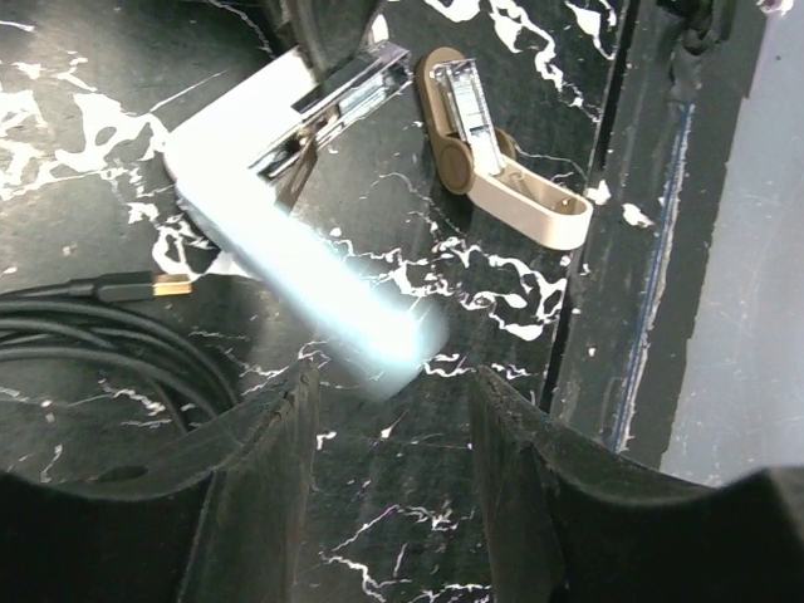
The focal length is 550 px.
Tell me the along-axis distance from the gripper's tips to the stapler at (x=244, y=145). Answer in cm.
7.9
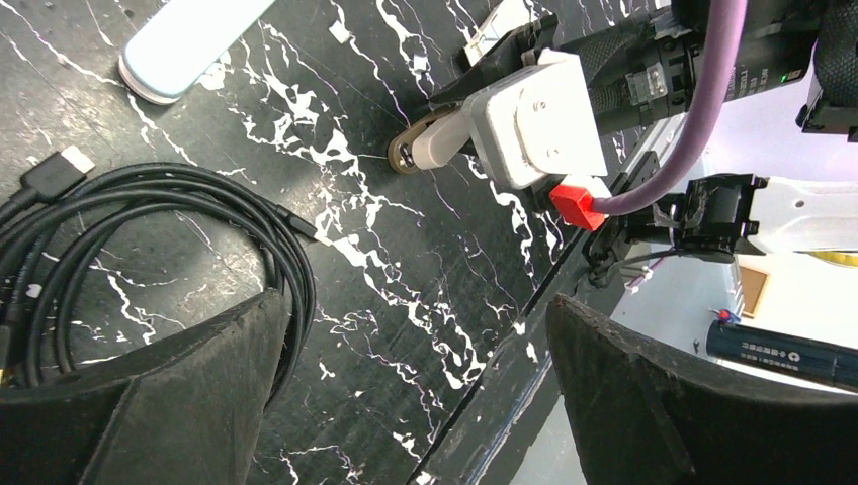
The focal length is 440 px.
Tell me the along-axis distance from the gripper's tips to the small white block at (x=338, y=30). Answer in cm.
20.4
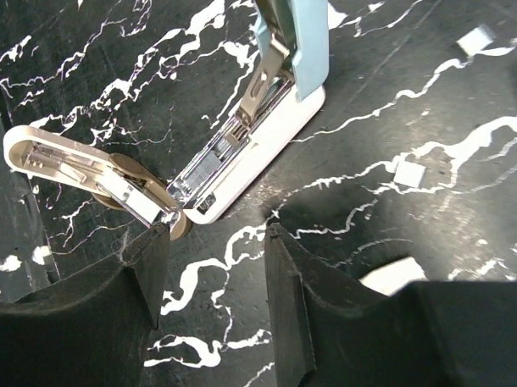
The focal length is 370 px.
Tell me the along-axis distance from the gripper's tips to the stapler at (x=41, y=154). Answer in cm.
6.4
